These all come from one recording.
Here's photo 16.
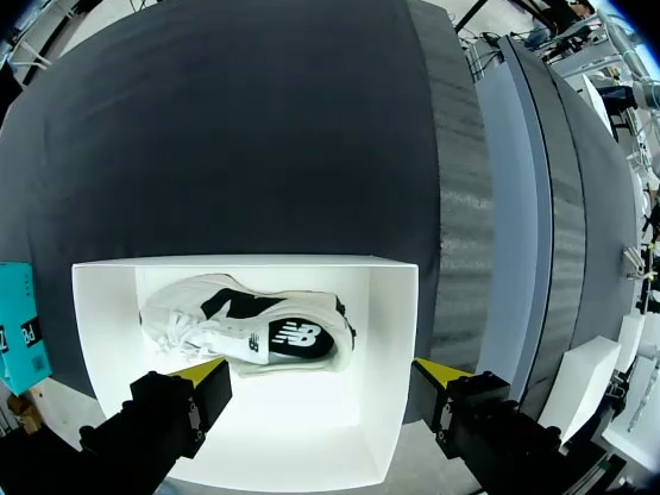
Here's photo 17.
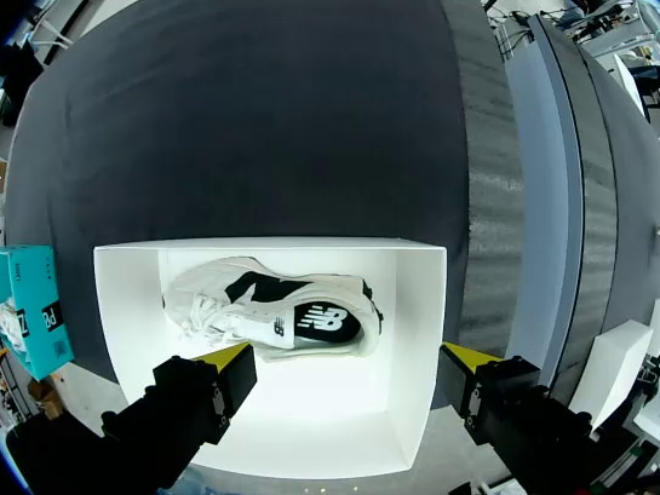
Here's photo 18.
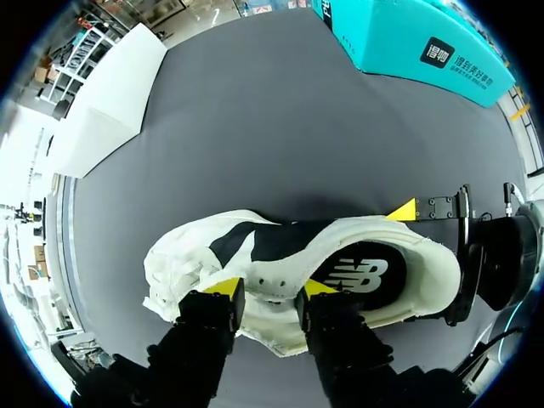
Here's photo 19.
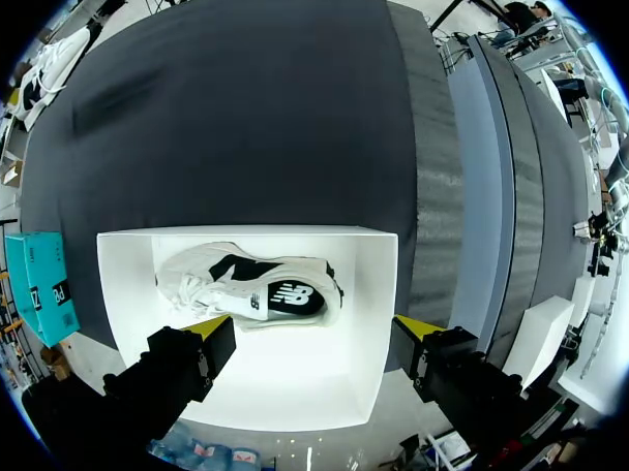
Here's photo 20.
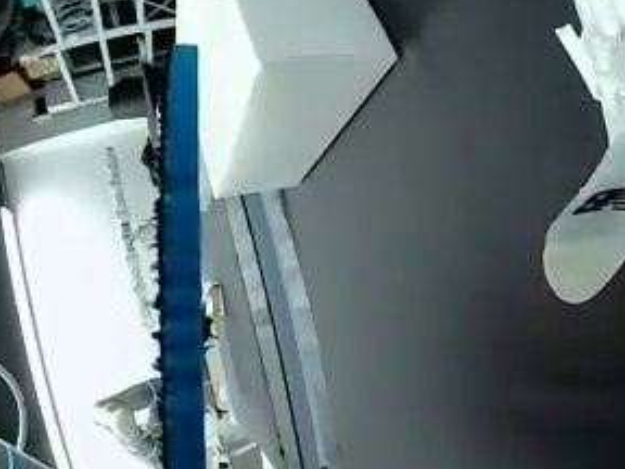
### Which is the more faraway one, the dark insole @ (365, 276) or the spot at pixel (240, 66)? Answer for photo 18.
the spot at pixel (240, 66)

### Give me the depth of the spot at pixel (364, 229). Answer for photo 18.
10.5 centimetres

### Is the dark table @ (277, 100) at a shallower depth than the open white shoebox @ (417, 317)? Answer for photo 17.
no

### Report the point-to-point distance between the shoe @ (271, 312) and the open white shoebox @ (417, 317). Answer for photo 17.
16.3 centimetres

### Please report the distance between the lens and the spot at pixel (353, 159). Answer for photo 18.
18.1 centimetres

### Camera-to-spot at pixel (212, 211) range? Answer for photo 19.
32.9 centimetres

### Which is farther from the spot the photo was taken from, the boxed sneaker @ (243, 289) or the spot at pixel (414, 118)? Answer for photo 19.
the spot at pixel (414, 118)

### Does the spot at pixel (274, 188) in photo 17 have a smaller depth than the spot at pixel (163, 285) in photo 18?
no

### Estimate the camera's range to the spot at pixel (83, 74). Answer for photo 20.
432.6 centimetres

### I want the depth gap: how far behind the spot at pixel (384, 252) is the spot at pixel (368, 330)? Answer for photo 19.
4.6 centimetres

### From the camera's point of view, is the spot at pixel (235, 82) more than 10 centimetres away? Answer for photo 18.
yes

